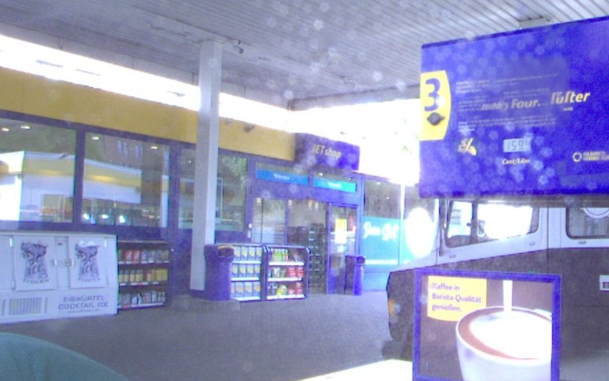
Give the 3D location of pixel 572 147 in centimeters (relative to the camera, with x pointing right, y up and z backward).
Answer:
(50, 8, -121)

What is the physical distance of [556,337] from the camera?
5.30 meters

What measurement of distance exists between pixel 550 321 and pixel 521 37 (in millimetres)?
4513

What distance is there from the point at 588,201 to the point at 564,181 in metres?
0.25

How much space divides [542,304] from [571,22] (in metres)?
4.51

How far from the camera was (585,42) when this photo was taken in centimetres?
138

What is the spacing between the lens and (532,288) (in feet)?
17.5

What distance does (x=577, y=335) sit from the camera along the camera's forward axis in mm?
5114

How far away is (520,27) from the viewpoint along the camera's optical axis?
1382mm

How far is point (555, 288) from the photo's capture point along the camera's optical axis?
5261 millimetres

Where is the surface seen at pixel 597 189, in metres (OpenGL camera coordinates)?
(0.63, 0.00, -1.37)

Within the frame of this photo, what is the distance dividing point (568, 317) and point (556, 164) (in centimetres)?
441

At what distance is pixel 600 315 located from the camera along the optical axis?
16.4ft

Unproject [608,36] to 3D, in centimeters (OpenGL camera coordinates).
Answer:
(56, 27, -119)

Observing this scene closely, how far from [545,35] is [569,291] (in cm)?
437

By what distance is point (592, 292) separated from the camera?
200 inches

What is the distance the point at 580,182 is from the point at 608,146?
79mm

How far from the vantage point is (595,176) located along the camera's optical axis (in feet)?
3.83
